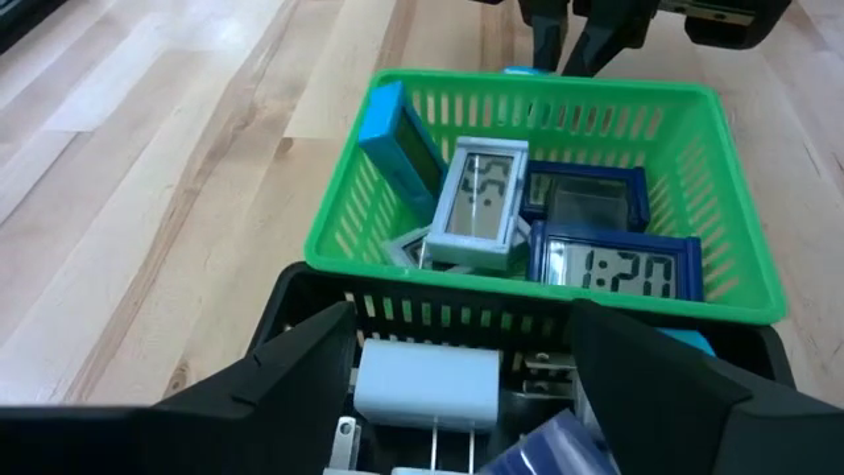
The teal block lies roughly 9.1 cm from the fingertips.
